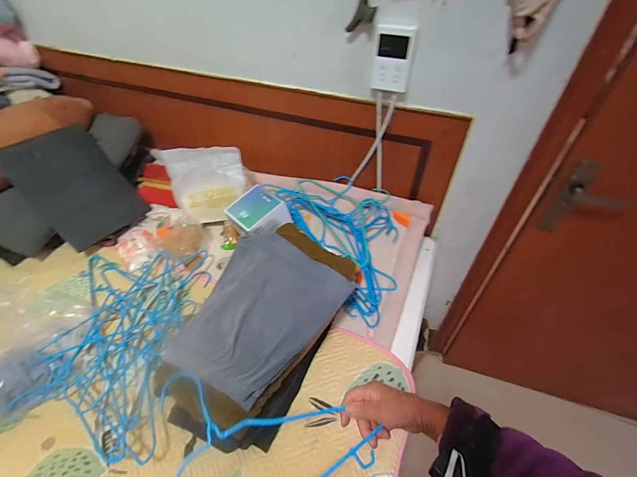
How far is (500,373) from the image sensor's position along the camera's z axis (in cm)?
140.7

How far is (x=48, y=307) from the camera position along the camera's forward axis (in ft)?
2.522

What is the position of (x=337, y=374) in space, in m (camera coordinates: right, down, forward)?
(0.041, 0.295, 0.703)

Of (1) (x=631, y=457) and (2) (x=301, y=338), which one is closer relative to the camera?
(2) (x=301, y=338)

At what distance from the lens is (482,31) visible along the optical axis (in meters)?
0.658

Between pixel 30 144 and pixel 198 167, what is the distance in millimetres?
469

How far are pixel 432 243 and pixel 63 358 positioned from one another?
997 mm

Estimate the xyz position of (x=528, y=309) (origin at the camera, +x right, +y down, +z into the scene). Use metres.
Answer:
(0.721, 0.244, 1.112)

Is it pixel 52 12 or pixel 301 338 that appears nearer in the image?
pixel 301 338

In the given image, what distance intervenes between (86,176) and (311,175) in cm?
68.9

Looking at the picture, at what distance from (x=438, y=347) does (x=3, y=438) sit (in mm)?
1406

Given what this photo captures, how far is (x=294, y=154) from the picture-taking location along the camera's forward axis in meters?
1.033

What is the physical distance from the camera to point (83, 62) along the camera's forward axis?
3.785 ft

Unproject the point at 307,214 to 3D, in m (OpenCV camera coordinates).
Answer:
(-0.034, -0.075, 1.005)

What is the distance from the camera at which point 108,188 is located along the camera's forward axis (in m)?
1.023

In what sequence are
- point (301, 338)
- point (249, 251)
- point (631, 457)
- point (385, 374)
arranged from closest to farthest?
1. point (301, 338)
2. point (385, 374)
3. point (249, 251)
4. point (631, 457)

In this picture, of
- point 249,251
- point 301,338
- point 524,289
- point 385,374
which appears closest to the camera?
point 301,338

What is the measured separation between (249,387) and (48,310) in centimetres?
56.9

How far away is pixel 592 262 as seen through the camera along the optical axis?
2.673ft

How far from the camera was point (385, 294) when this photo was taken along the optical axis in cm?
82.9

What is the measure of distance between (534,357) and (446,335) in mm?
331

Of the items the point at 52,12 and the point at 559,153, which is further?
the point at 52,12

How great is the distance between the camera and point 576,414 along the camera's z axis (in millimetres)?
1248
